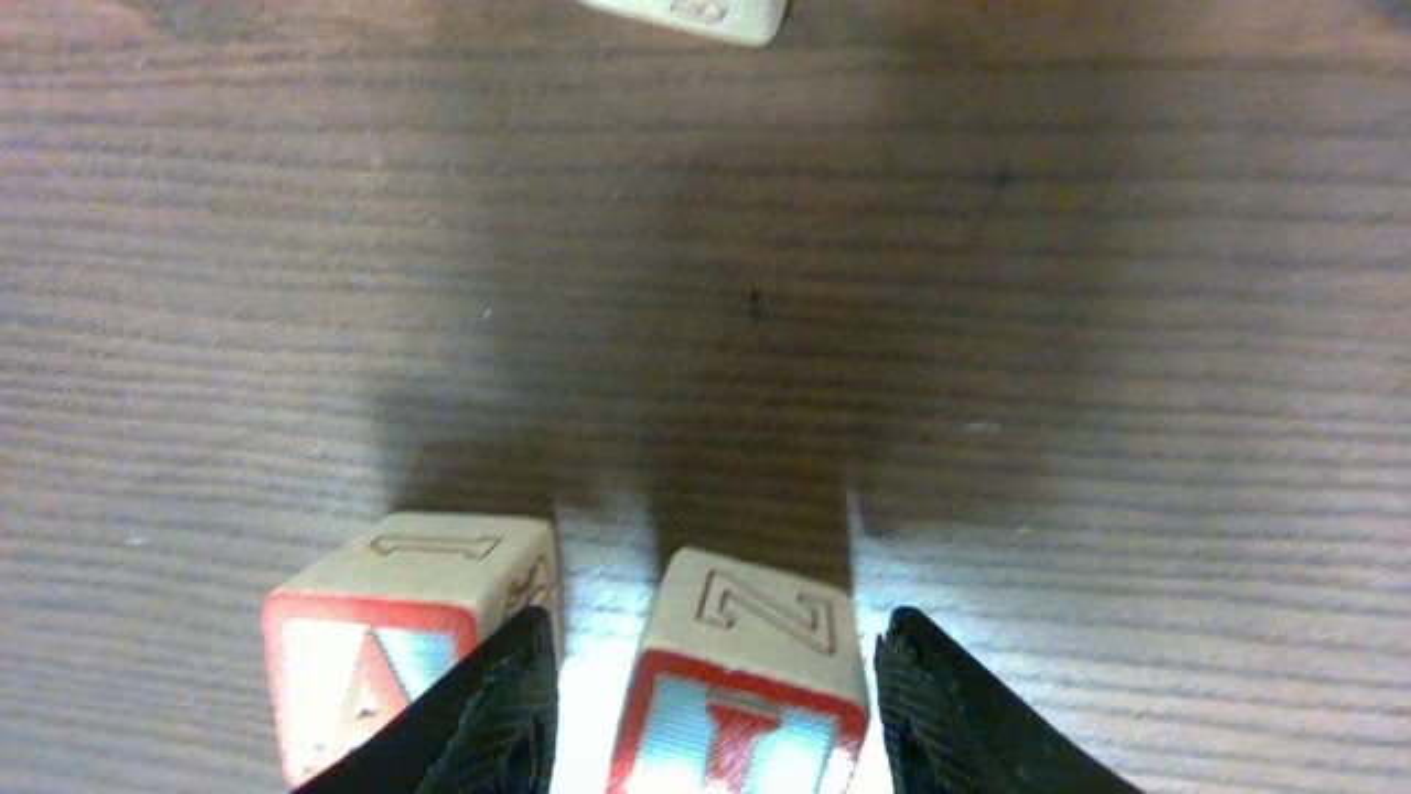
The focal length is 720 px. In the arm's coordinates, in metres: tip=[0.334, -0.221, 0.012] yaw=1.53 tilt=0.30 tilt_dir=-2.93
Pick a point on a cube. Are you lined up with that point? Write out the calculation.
Cube: pixel (384, 614)
Where the gripper would land: (704, 650)
Error right in the image ~ -0.038 m
Error up in the image ~ 0.007 m
Image right, in the arm's axes = (cos(yaw), sin(yaw)) = (cos(1.53), sin(1.53)) = (0.041, 0.999)
Image up, in the arm's axes = (-sin(yaw), cos(yaw)) = (-0.999, 0.041)
Move = error right * image right + error up * image up = -0.038 * (0.041, 0.999) + 0.007 * (-0.999, 0.041) = (-0.009, -0.038) m
Target = tip + move = (0.334, -0.221) + (-0.009, -0.038) = (0.325, -0.259) m
Distance to move = sqrt((-0.009)**2 + (-0.038)**2) = 0.039 m
Lined up (within 0.02 m)? 0.039 >= 0.02, so no
